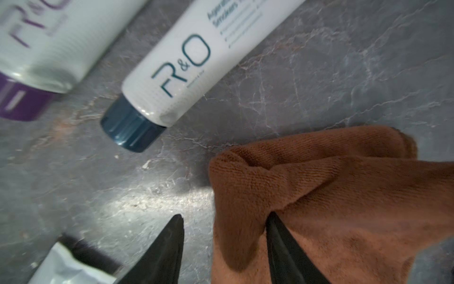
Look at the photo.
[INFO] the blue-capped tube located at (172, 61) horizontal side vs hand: left
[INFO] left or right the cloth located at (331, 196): right
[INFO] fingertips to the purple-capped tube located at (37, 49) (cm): 12
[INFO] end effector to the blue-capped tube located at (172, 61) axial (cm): 2
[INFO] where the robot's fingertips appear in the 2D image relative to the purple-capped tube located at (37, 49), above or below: below
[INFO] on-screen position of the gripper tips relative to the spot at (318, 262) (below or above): above
